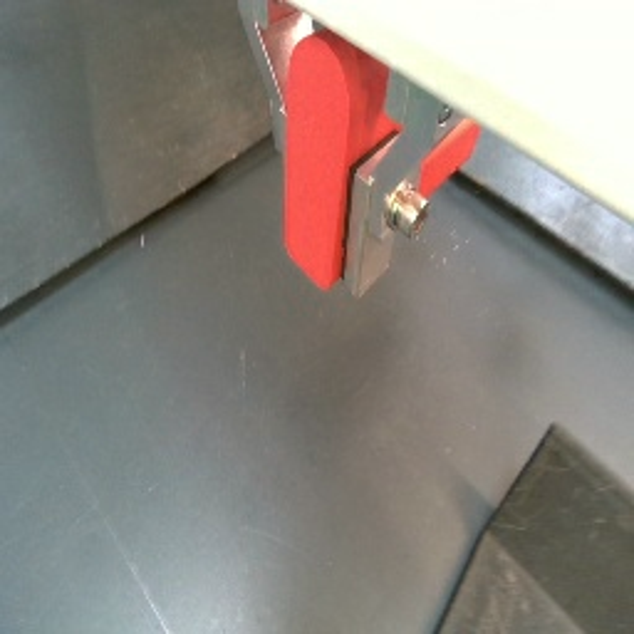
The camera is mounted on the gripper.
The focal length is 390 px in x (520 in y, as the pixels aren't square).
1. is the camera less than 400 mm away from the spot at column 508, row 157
Yep.
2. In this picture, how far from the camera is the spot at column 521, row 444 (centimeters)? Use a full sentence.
The z-distance from the camera to the spot at column 521, row 444 is 17.8 cm.
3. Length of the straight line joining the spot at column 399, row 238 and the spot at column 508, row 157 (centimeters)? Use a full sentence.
The spot at column 399, row 238 and the spot at column 508, row 157 sit about 8.3 cm from each other.
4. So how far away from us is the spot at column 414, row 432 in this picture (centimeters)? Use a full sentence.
The spot at column 414, row 432 lies at roughly 17.7 cm from the camera.
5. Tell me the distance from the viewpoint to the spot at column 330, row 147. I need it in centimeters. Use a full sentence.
In this image, the depth of the spot at column 330, row 147 is roughly 11.4 cm.
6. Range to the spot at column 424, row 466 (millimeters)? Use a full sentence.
The spot at column 424, row 466 has a depth from the camera of 170 mm.
